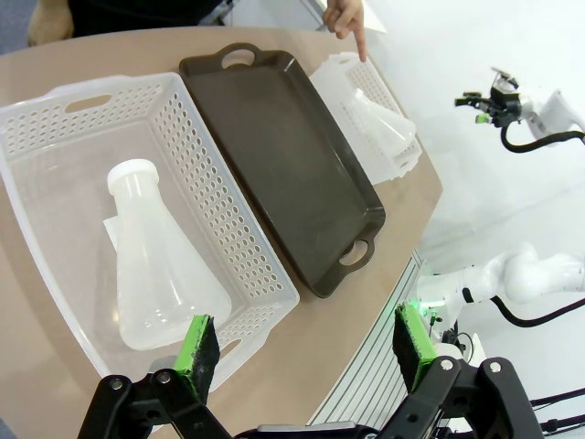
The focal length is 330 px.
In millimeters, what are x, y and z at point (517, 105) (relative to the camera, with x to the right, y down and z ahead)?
(572, -301, 666)

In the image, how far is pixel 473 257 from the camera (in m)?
1.610

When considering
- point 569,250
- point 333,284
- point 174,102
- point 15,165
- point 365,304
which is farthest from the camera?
point 569,250

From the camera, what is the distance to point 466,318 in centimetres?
171.8

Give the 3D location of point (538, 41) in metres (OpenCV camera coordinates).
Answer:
(1.068, -0.791, 0.983)

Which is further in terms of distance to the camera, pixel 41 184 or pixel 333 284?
pixel 333 284

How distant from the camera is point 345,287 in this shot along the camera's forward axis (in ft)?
1.741

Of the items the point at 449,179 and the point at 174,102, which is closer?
the point at 174,102

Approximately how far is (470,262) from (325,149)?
1413 mm

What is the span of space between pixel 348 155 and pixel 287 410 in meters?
0.461

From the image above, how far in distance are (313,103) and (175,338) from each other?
20.01 inches

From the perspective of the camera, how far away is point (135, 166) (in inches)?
11.24

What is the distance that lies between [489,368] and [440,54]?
1.593 metres

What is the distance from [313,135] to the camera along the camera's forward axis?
593mm

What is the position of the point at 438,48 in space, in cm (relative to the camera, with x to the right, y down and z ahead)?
(67.6, -81.7, 128.3)

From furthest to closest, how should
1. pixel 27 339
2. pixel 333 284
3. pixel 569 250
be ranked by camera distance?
pixel 569 250, pixel 333 284, pixel 27 339

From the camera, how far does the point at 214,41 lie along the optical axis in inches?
19.30

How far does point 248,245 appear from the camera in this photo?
355mm

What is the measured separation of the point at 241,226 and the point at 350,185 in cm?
33.0

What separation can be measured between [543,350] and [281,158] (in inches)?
77.80

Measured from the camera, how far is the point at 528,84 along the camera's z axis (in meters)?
1.101

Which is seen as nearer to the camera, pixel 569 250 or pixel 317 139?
pixel 317 139

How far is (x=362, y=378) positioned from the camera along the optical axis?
68.4cm
